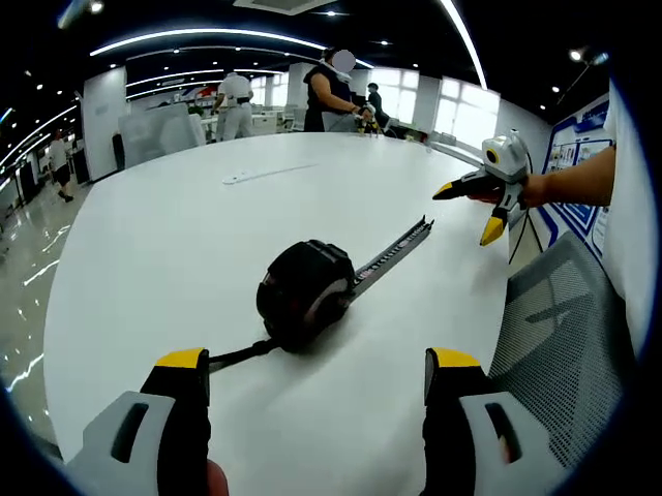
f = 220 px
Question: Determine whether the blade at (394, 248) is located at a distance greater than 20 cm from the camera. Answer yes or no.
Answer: yes

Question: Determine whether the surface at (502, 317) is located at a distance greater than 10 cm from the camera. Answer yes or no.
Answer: yes

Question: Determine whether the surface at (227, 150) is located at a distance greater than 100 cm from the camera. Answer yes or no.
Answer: no

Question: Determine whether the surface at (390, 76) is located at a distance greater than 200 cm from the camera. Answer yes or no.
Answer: yes

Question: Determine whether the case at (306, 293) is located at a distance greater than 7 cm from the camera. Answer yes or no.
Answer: yes

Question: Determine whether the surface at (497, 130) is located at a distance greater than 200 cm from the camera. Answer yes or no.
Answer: yes

